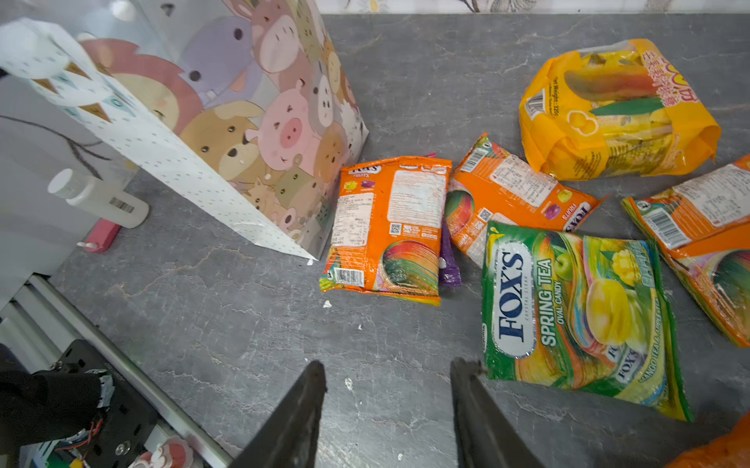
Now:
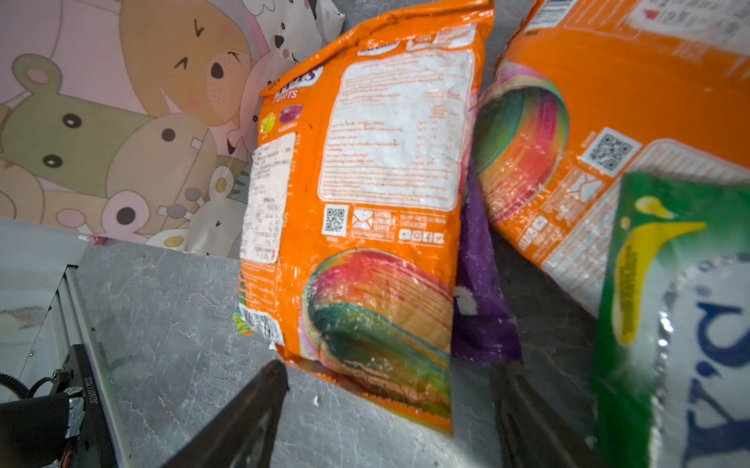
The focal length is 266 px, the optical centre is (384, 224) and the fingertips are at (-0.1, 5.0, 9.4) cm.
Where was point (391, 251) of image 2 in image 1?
[418, 240]
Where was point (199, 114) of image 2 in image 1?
[324, 177]
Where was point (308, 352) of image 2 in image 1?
[378, 284]
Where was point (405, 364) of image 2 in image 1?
[423, 280]
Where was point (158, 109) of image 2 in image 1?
[315, 174]
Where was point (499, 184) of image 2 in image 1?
[452, 222]
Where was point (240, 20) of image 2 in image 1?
[343, 139]
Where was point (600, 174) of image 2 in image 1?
[482, 221]
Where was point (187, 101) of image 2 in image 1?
[323, 172]
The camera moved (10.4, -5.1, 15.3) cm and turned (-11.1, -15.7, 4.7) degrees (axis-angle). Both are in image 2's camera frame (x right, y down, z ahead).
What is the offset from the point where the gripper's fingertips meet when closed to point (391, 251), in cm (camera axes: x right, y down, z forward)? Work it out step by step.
In image 1: (418, 240)
Lens distortion: small
Corrected for the turn = (418, 240) rotated by (11.1, 15.7, -4.7) degrees = (497, 181)
Parallax in x = 497 − 391 = 106 px
Pixels from centre = 497 − 384 = 113 px
Depth = (focal length × move right − pixels from centre × move ahead) ÷ parallax = (266 × 10.4 − 113 × 15.3) ÷ 106 = (2766.4 − 1728.9) ÷ 106 = 1037.5 ÷ 106 = 9.8 cm
Right of the camera = (x − centre x) × depth ÷ focal length = (391 − 384) × 9.8 ÷ 266 = 0.3 cm
Down from the camera = (y − centre y) × depth ÷ focal length = (251 − 224) × 9.8 ÷ 266 = 1.0 cm
From the fingertips = (right, down, depth) − fingertips = (0.3, 1.0, 9.8) − (-0.1, 5.0, 9.4) = (0.4, -4.0, 0.4) cm
Would the fingertips close on that exact spot? no
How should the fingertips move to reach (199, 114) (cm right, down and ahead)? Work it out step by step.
In image 1: (324, 177)
Lens distortion: small
Corrected for the turn = (324, 177) rotated by (11.1, 15.7, -4.7) degrees = (391, 125)
Parallax in x = 391 − 199 = 192 px
Pixels from centre = 391 − 384 = 7 px
Depth = (focal length × move right − pixels from centre × move ahead) ÷ parallax = (266 × 10.4 − 7 × 15.3) ÷ 192 = (2766.4 − 107.1) ÷ 192 = 2659.3 ÷ 192 = 13.9 cm
Right of the camera ≈ -9.7 cm
Down from the camera ≈ -5.4 cm
From the fingertips = (right, down, depth) − fingertips = (-9.7, -5.4, 13.9) − (-0.1, 5.0, 9.4) = (-9.6, -10.4, 4.5) cm
Would the fingertips close on that exact spot? no
